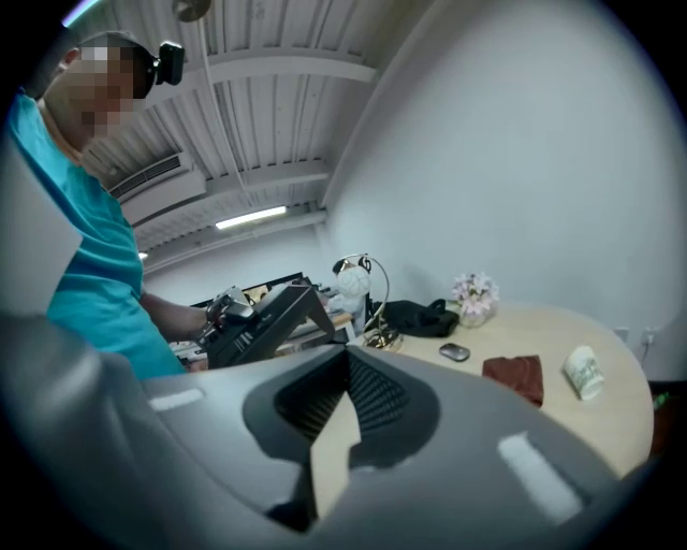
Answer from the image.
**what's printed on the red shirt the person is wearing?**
the person's shirt is actually bright blue, not red.

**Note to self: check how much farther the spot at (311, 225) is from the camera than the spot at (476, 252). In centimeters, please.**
About 293.9 cm.

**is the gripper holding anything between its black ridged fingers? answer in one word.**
unclear

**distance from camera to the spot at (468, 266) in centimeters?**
About 100.2 cm.

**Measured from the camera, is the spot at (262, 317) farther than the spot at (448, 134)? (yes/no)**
No.

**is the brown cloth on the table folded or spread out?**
folded up

